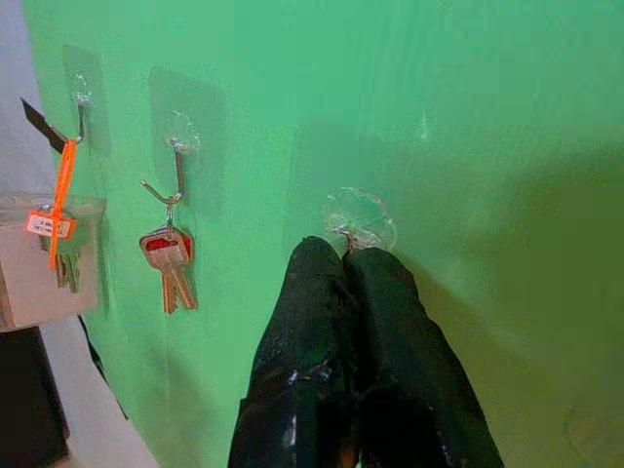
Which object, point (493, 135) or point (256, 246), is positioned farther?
point (256, 246)

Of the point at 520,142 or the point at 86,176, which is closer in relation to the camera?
the point at 520,142

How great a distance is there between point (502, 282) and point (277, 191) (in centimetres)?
7.1

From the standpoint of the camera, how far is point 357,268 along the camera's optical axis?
9.2 centimetres

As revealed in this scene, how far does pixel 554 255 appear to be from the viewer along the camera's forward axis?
76 mm

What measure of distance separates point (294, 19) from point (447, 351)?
88 millimetres

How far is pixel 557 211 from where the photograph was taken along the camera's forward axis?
0.073 m

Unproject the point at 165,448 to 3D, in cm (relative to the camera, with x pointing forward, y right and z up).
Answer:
(30.9, -11.6, -17.3)

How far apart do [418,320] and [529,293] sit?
0.027 m

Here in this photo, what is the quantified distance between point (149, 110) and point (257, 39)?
0.257ft

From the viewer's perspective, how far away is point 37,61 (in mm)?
254

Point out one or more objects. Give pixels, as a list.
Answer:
- clear hook [360,217]

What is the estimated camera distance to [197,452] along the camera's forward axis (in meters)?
0.258

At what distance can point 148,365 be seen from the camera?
0.274 metres

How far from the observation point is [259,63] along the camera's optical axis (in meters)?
0.116

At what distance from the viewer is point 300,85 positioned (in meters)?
0.107

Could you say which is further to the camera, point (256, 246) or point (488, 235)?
point (256, 246)

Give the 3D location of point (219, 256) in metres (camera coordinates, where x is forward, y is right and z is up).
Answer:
(0.166, -0.039, -0.012)
